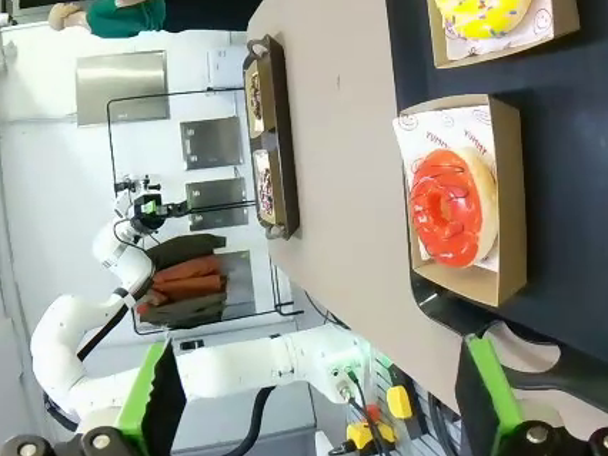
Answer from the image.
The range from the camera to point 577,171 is 29.2 cm.
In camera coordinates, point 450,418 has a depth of 77.7 cm.
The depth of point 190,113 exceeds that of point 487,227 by 407.7 cm.
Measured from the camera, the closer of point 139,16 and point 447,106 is point 447,106.
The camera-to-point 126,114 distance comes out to 428.7 cm.
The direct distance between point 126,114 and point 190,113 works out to 57.5 cm.
